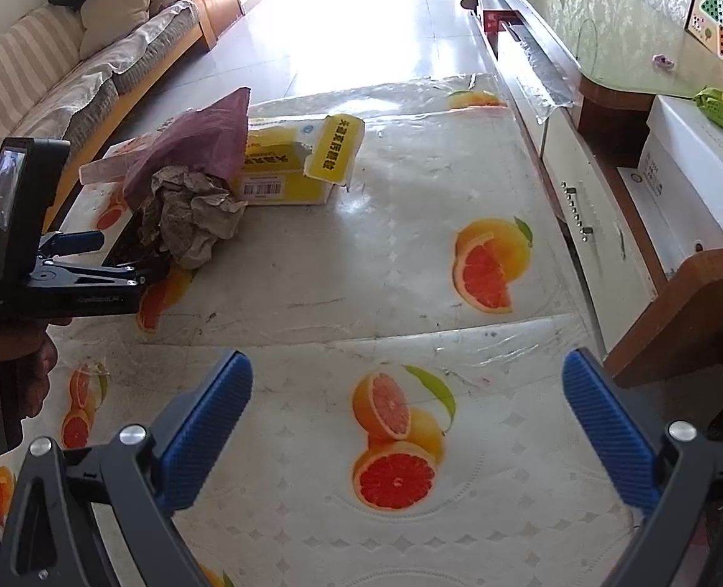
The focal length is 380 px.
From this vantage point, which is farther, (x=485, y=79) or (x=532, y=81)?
(x=532, y=81)

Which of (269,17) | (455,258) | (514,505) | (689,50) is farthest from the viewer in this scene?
(269,17)

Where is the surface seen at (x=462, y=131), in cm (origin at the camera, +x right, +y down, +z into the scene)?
(8.6, -13.9, 30.0)

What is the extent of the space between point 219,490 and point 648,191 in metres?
0.612

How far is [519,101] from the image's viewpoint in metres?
0.787

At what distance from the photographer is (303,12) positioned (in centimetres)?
189.7

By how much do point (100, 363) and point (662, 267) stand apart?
60.3 centimetres

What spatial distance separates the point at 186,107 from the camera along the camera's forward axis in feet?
4.678

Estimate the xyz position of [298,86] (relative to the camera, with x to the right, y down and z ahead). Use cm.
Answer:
(-26.0, -77.8, 130.1)

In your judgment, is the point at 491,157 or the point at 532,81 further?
the point at 532,81

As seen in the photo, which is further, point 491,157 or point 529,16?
point 529,16

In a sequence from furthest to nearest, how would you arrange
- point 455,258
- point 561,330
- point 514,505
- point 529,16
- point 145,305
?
point 529,16
point 145,305
point 455,258
point 561,330
point 514,505

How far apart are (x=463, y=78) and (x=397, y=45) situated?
131.4 cm

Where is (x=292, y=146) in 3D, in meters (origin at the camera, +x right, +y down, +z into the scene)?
(-0.052, -0.104, 0.260)

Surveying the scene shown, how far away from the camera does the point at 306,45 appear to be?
5.051 feet

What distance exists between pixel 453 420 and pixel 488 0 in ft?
4.061

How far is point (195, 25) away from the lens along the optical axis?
161.2cm

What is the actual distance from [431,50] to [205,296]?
147.9 centimetres

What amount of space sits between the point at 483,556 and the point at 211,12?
265.8 centimetres

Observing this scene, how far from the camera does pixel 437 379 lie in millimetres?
199

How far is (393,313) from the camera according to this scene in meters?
0.225

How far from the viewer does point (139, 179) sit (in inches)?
10.50

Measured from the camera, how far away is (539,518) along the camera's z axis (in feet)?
0.485
